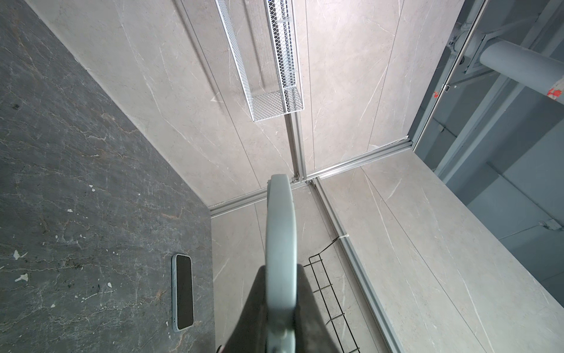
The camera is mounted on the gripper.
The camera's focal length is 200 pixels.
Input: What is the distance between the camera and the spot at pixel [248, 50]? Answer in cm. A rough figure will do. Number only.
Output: 48
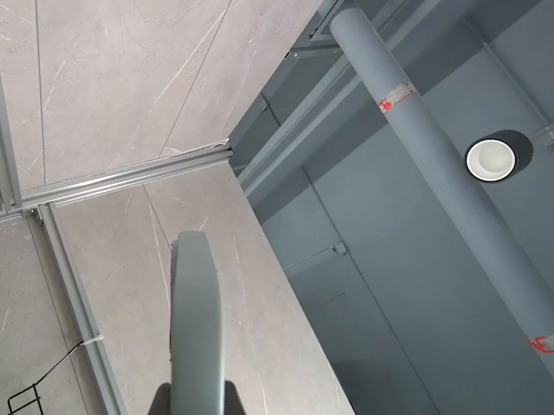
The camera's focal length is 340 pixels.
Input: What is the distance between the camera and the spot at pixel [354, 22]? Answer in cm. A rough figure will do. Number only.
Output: 185
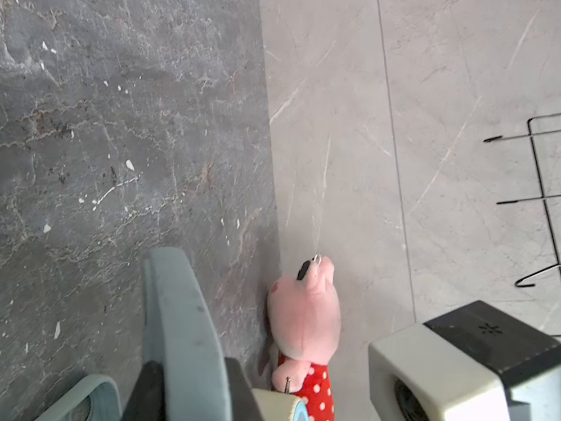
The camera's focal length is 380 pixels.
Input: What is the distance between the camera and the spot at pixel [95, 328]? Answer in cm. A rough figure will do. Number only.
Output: 19
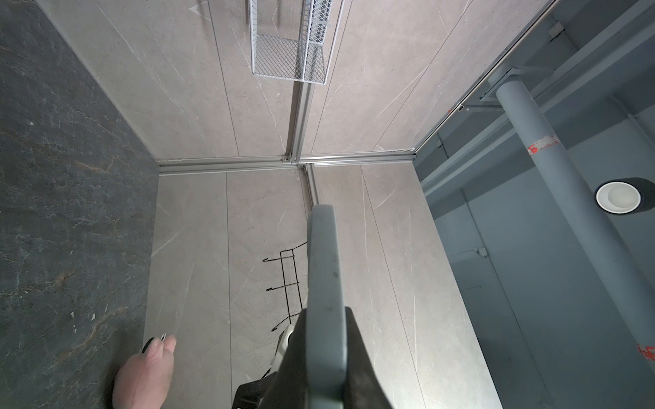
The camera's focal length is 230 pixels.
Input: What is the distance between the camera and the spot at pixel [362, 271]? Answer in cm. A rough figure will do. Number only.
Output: 76
